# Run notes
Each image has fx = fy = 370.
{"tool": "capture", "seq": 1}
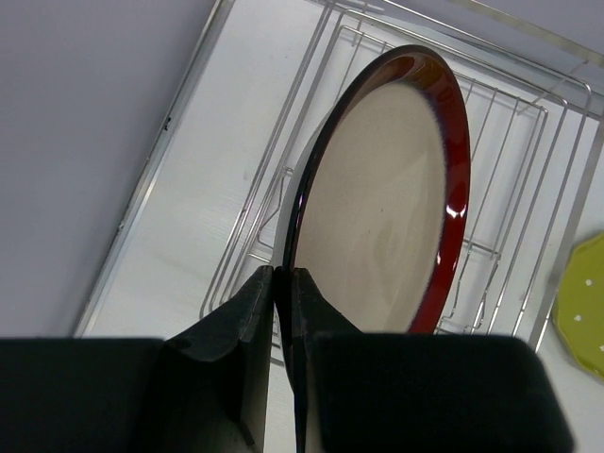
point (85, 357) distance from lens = 1.3in
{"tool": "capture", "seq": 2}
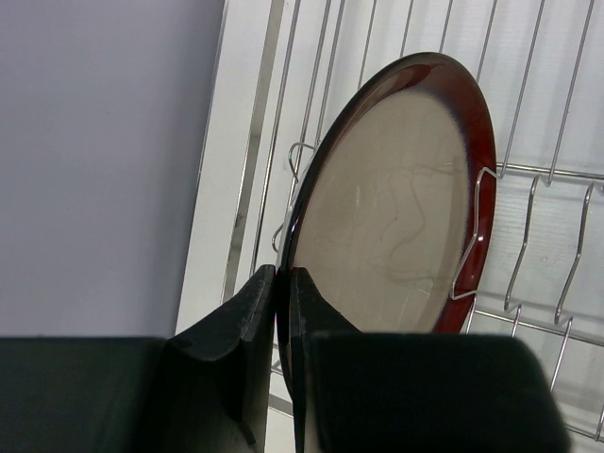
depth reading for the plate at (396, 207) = 7.8in
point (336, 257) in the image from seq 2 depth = 6.7in
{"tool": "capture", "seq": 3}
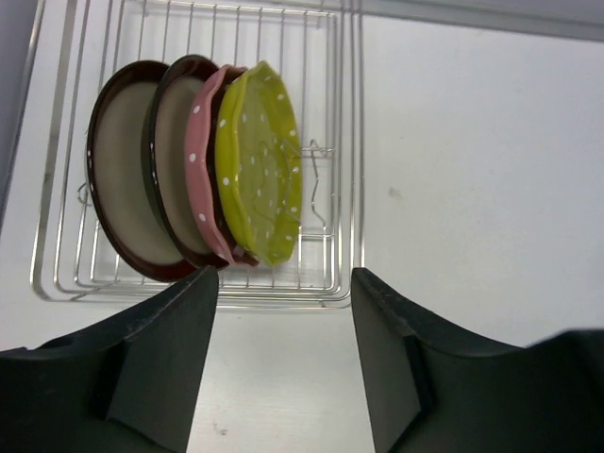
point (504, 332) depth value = 18.2in
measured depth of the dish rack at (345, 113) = 19.6in
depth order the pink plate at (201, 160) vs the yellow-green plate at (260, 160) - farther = the yellow-green plate
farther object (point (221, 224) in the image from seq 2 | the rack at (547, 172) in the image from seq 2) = point (221, 224) in the image from seq 2
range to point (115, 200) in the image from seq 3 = 11.4in
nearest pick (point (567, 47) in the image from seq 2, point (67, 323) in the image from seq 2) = point (567, 47) in the image from seq 2
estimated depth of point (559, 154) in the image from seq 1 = 18.6in
